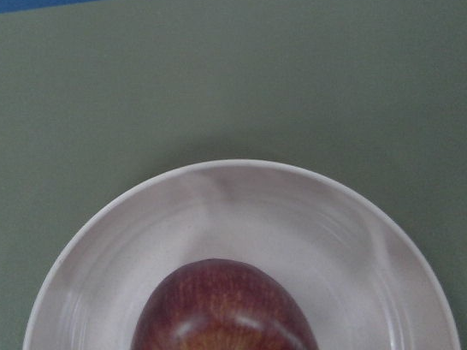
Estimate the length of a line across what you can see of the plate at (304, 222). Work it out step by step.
Physical size ~ 16.2 cm
Edge pixels: (60, 255), (422, 255)
Apparent size = 422 - 60 = 362 px
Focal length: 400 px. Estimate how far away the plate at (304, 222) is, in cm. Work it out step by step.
Depth = focal length * physical size / apparent size = 400 * 16.2 / 362 = 17.9 cm
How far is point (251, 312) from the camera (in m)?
0.138
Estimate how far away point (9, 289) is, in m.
0.207
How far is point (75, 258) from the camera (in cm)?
18.2
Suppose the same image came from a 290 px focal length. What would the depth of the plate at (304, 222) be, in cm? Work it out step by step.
Depth = focal length * physical size / apparent size = 290 * 16.2 / 362 = 13.0 cm
